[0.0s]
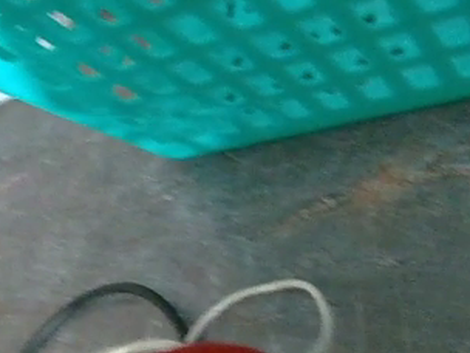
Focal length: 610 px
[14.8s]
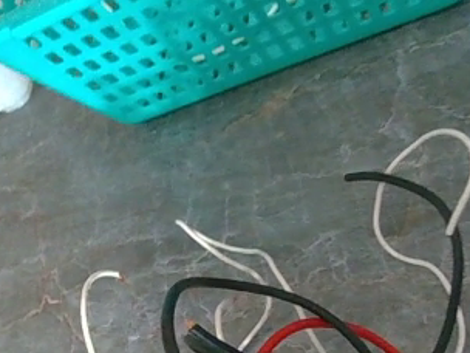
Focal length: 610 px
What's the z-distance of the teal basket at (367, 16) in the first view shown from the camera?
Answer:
The teal basket at (367, 16) in the first view shown sits 11.3 centimeters from the camera.
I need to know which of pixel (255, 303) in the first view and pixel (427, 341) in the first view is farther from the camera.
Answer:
When pixel (255, 303) in the first view and pixel (427, 341) in the first view are compared by camera distance, the farther is pixel (255, 303) in the first view.
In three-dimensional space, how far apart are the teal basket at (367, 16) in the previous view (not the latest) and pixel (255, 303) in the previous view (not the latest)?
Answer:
In the real scene, the teal basket at (367, 16) in the previous view (not the latest) and pixel (255, 303) in the previous view (not the latest) are separated by 7.5 centimeters, point to point.
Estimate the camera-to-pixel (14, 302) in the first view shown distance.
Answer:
Pixel (14, 302) in the first view shown has a depth from the camera of 20.8 centimeters.
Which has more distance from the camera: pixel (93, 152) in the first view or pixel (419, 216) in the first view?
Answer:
Measured from the camera, the farther of pixel (419, 216) in the first view and pixel (93, 152) in the first view is pixel (93, 152) in the first view.
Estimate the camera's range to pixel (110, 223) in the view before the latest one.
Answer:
From where the picture was taken, pixel (110, 223) in the view before the latest one is about 20.2 centimeters away.
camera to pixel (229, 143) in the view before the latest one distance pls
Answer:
The estimated depth of pixel (229, 143) in the view before the latest one from the camera is 17.5 centimeters.
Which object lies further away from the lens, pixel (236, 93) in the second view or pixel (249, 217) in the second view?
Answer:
Checking pixel (236, 93) in the second view against pixel (249, 217) in the second view, the farther from the camera turns out to be pixel (236, 93) in the second view.
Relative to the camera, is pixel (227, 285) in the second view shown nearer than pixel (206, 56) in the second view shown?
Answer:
Yep
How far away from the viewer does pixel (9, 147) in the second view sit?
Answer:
The range from the camera to pixel (9, 147) in the second view is 39.7 centimeters.
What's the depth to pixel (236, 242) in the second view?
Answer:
Relative to the camera, pixel (236, 242) in the second view sits at a depth of 26.5 centimeters.
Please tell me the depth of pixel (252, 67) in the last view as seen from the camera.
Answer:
Pixel (252, 67) in the last view appears at a camera distance of 29.7 centimeters.
